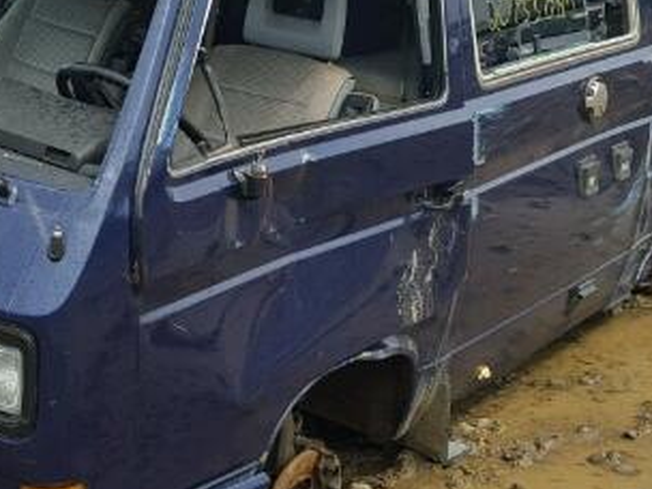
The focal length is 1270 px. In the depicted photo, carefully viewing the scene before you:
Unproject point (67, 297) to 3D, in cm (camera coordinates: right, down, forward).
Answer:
(-53, 11, 261)

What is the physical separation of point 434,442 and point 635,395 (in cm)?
136

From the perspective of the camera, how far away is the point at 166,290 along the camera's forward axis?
2.84 m

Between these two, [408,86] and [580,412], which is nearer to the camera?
[408,86]

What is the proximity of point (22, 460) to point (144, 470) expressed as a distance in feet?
1.08

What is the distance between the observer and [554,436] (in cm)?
495

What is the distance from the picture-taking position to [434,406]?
4261 mm

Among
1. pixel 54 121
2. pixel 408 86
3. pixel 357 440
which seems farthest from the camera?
pixel 357 440

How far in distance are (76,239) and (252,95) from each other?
3.66 feet

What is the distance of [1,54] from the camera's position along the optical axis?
412 centimetres

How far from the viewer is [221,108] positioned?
314cm

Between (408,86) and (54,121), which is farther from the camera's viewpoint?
(408,86)

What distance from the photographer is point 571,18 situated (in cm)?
463

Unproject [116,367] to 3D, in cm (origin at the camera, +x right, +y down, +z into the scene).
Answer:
(-45, 27, 275)

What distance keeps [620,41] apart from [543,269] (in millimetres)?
956

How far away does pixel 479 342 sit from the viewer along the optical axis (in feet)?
14.4

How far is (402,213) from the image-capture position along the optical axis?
11.9ft

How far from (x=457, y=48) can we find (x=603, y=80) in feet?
3.49

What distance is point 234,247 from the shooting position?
118 inches

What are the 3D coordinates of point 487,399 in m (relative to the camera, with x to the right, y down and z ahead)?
(0.65, 0.63, 5.28)

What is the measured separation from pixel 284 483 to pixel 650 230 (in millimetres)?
2512

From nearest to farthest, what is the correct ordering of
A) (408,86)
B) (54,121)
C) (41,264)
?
(41,264)
(54,121)
(408,86)

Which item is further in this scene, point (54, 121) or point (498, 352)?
point (498, 352)
